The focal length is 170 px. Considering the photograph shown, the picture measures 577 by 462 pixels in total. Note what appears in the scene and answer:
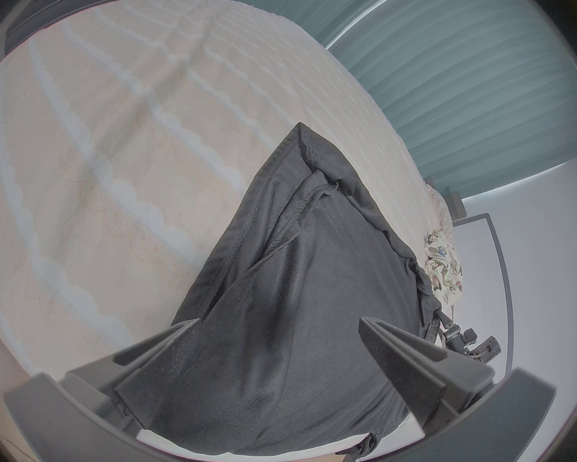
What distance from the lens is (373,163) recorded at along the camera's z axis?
0.40 meters

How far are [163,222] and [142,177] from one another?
0.04m

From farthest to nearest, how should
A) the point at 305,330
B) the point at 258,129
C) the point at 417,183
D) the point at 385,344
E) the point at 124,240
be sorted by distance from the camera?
the point at 417,183, the point at 258,129, the point at 305,330, the point at 124,240, the point at 385,344

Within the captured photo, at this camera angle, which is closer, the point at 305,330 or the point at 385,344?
the point at 385,344

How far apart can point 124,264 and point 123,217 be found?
3.3 cm

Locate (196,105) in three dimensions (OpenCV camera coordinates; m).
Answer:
(-0.096, -0.136, 0.145)

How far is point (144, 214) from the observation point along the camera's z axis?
3.88 inches

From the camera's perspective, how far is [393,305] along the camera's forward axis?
0.28 metres

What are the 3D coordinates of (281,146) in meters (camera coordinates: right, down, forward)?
(-0.008, -0.104, 0.198)

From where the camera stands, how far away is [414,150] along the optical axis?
1.24m

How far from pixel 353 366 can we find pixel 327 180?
0.25 metres

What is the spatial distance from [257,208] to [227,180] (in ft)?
0.12

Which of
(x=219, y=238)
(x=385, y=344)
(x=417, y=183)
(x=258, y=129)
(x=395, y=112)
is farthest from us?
(x=395, y=112)

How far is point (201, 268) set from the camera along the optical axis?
0.12 metres

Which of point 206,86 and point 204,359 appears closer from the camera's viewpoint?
point 204,359

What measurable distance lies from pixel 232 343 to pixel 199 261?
65mm

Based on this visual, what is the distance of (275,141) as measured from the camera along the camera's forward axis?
0.655 ft

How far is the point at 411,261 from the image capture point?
14.28 inches

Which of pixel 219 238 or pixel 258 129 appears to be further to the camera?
pixel 258 129

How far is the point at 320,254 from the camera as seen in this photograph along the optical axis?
0.19 metres

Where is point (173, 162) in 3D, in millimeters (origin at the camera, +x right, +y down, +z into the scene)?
(-95, -58, 120)

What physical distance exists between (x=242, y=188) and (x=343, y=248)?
0.14 meters

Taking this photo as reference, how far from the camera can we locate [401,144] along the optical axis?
87.4 cm
